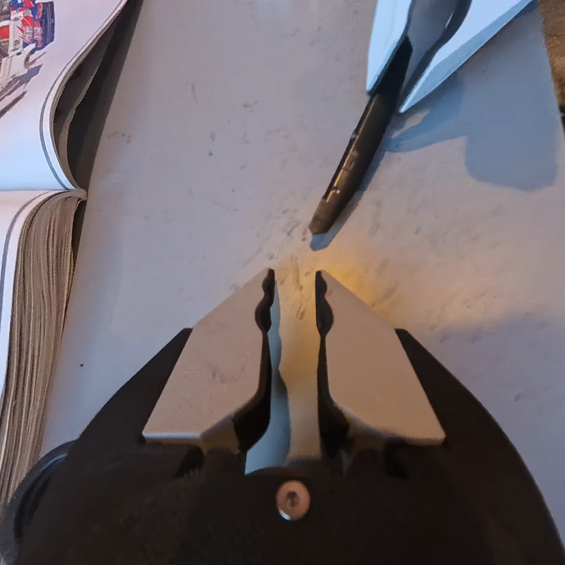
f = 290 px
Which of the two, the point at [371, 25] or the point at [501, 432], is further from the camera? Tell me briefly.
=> The point at [371, 25].
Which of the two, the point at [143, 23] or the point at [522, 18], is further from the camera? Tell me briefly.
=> The point at [143, 23].
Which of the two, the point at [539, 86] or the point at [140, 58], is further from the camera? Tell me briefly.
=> The point at [140, 58].
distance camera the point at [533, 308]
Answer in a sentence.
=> It's roughly 137 mm from the lens.
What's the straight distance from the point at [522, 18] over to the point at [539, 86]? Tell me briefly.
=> Looks like 57 mm.
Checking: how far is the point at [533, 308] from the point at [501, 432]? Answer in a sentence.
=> That's roughly 111 mm.
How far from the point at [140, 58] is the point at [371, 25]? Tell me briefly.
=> About 169 mm, straight-line.
